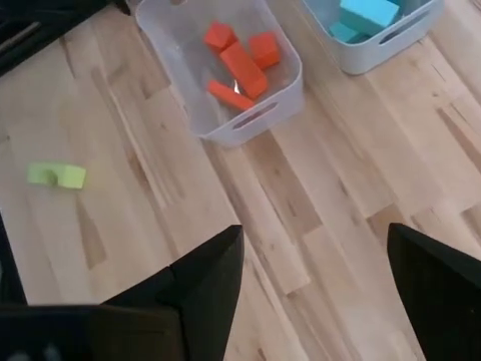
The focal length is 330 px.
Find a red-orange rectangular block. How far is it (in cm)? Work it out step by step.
Position in the image: (250, 76)
Edges: (228, 47), (262, 93)
Span in the image = sqrt((262 - 228)^2 + (93 - 47)^2) = 57 px
Actual span ≈ 6.9 cm
Distance = focal length * actual span / span in the image = 330 * 6.9 / 57 = 39.9 cm
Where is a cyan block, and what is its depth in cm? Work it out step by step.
Position in the image: (368, 15)
Edges: (340, 18), (394, 18)
Span in the image = 394 - 340 = 54 px
Actual span ≈ 6.4 cm
Distance = focal length * actual span / span in the image = 330 * 6.4 / 54 = 39.1 cm
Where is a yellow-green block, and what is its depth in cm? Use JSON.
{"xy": [60, 174], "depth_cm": 42.5}
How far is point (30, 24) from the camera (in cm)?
50.1
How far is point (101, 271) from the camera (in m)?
0.43
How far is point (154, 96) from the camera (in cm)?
45.4
